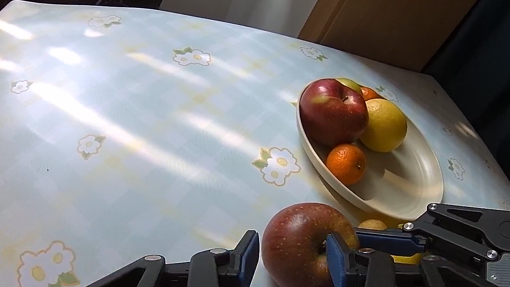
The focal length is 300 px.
Prompt: If the gripper always grabs whichever remaining object is closest to the camera, would it grab the big dark-red round apple at <293, 242> earlier than the red apple at <332, 111>?
Response: Yes.

Prompt: After a quarter turn clockwise of the image, which of the tangerine at <346, 161> or the red apple at <332, 111> lies closer to the left edge?
Response: The tangerine.

Prompt: With y measured downward from the top of the image, whose center has the lower y number, the red apple at <332, 111> or the tangerine at <346, 161>?
Response: The red apple.

